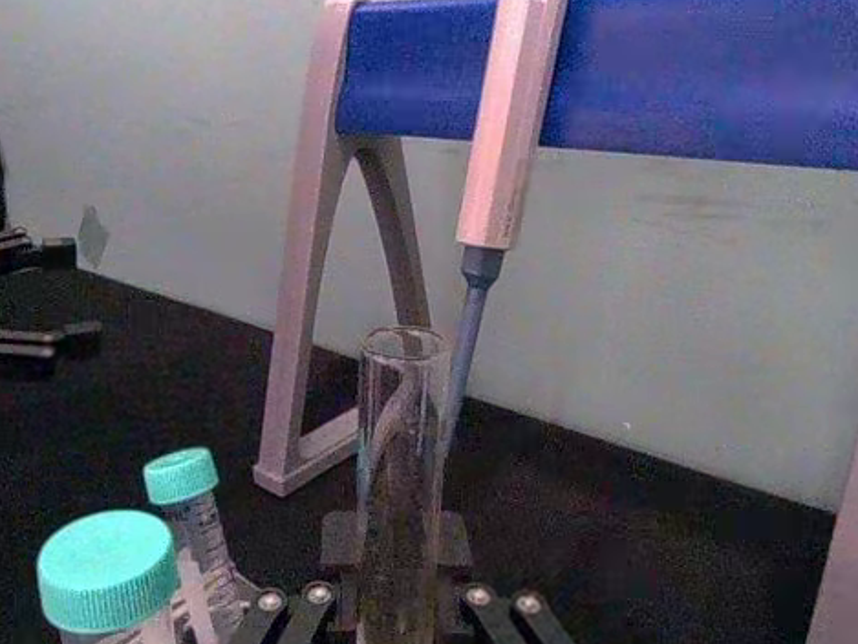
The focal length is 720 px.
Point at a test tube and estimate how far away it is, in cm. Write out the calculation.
Position in the image: (105, 566)
Edges: (61, 634), (170, 621)
Apparent size = √((170 - 61)² + (634 - 621)²) = 110 px
Real size ≈ 2.6 cm
Distance = focal length · real size / apparent size = 720 · 2.6 / 110 = 17.0 cm
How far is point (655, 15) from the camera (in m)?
0.277
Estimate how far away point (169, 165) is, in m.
0.696
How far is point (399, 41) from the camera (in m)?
0.356
